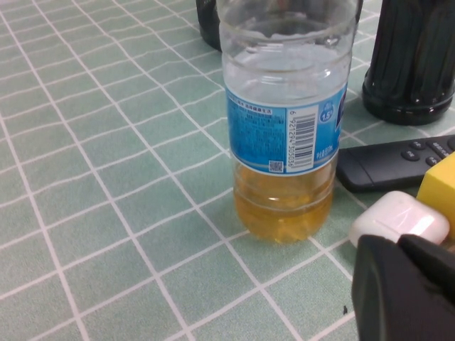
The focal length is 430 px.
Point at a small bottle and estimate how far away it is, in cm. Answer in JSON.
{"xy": [286, 49], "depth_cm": 18.5}
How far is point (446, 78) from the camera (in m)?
0.333
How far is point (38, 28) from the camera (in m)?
0.553
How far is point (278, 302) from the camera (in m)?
0.241
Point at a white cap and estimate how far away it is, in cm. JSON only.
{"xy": [397, 214], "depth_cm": 25.2}
